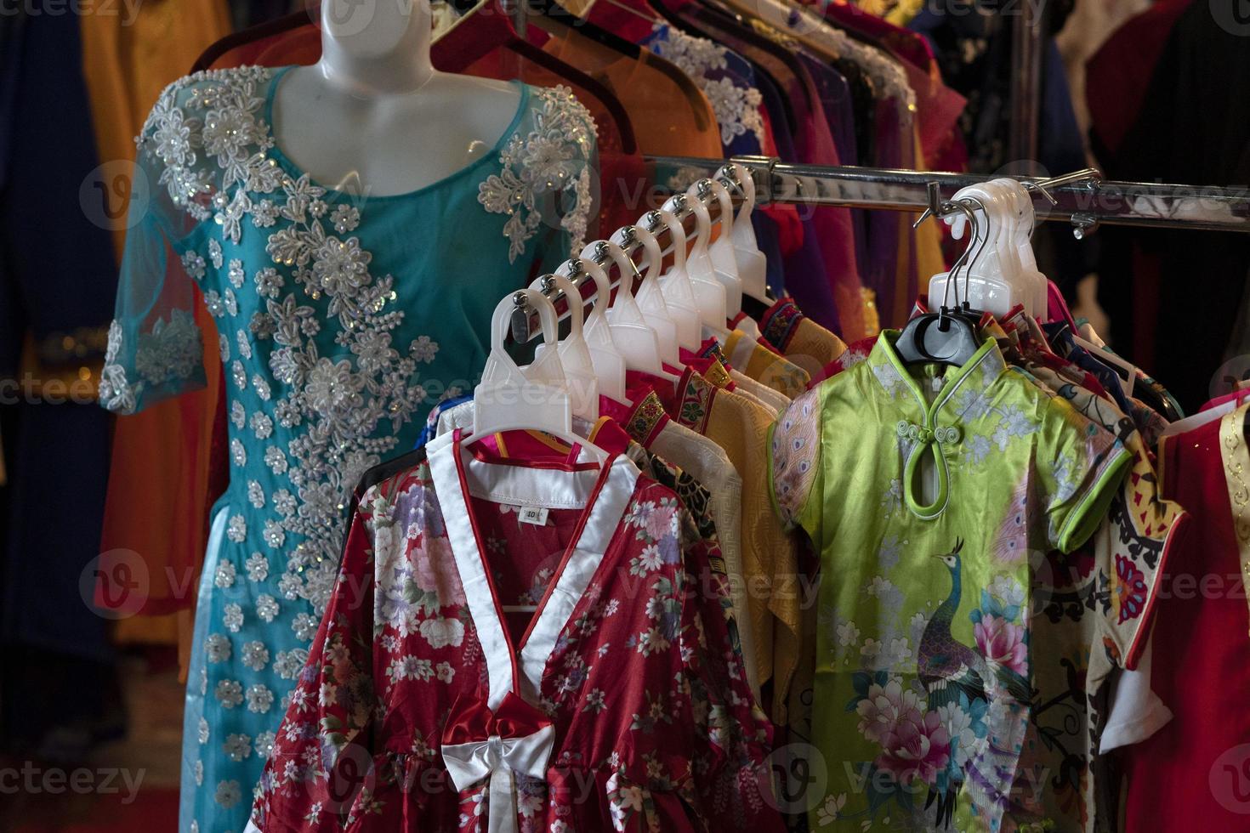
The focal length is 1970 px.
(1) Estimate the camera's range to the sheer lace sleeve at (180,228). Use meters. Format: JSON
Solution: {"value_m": 1.74}
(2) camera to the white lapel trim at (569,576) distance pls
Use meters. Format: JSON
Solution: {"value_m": 1.48}
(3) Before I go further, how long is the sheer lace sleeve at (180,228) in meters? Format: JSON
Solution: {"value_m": 0.31}
